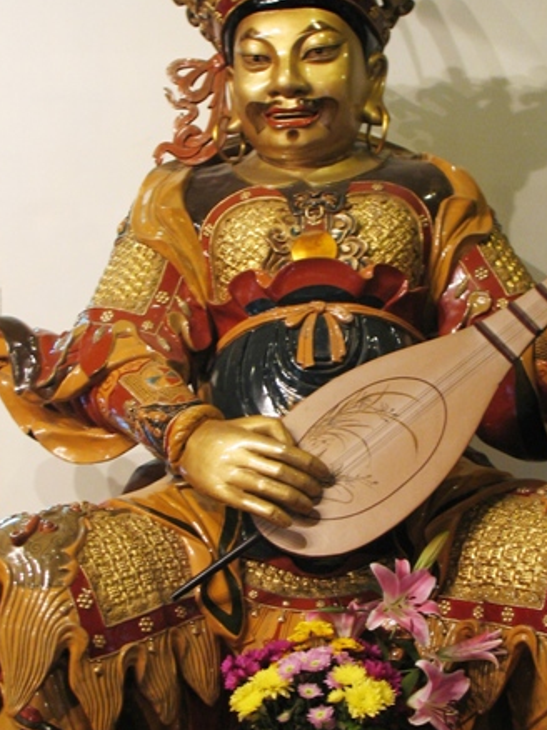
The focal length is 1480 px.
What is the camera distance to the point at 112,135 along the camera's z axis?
3300 millimetres

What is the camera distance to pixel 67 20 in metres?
3.34

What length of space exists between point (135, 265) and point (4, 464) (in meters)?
0.72

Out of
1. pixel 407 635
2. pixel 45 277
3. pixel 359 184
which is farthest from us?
pixel 45 277

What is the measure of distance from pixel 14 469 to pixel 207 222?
82cm

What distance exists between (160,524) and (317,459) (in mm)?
299

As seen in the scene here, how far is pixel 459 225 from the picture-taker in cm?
267

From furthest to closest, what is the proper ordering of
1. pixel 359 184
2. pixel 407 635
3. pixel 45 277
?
pixel 45 277 > pixel 359 184 > pixel 407 635

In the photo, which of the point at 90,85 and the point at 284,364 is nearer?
the point at 284,364

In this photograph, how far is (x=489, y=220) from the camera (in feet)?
8.85

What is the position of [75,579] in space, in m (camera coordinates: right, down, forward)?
(-0.29, 0.31, 2.19)

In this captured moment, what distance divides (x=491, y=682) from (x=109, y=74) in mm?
1729

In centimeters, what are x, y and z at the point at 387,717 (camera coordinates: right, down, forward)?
(16, 50, 211)

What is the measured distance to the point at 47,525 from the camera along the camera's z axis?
226cm

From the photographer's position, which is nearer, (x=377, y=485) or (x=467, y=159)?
(x=377, y=485)

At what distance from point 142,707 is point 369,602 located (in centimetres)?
39

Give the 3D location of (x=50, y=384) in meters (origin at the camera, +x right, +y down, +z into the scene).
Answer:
(-0.38, 0.03, 2.53)

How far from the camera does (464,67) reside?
10.9 ft

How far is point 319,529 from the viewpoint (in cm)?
223

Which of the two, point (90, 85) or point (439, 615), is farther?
point (90, 85)

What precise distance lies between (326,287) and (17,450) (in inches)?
37.1

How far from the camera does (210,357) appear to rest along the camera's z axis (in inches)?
108

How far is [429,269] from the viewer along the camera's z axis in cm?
267
